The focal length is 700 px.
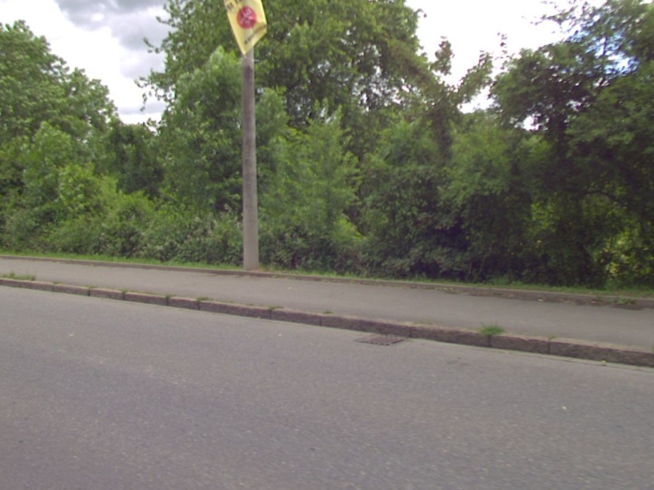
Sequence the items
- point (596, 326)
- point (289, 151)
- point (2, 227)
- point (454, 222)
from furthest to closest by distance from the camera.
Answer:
point (2, 227) → point (289, 151) → point (454, 222) → point (596, 326)

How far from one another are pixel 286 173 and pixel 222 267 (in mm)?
2784

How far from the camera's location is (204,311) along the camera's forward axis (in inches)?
407

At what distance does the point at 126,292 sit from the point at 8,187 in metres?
16.1

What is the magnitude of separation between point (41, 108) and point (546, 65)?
134 ft

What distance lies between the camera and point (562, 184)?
11.1 meters

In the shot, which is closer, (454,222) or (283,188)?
(454,222)

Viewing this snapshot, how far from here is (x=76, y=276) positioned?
14.6 metres

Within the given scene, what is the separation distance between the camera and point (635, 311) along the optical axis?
27.7 feet

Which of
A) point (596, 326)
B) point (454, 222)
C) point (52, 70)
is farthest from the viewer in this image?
point (52, 70)

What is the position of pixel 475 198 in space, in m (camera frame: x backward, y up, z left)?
(-10.84, 0.71, -2.27)

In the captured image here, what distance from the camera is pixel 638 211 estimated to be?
9.83 m

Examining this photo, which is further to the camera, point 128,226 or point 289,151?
point 128,226

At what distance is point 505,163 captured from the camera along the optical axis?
430 inches

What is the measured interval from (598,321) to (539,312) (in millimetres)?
867

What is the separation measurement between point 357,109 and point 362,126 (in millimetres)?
671

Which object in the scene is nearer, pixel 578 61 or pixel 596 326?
pixel 596 326

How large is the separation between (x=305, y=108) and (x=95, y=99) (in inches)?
1330

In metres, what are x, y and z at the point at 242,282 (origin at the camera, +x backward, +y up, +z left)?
(-12.43, -0.65, 1.51)

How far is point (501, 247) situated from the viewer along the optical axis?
11418 millimetres

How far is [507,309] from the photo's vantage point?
8.79 metres

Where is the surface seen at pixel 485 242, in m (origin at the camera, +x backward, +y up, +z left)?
(-11.27, 0.05, -2.50)

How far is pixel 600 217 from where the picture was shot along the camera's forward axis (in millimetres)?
11188
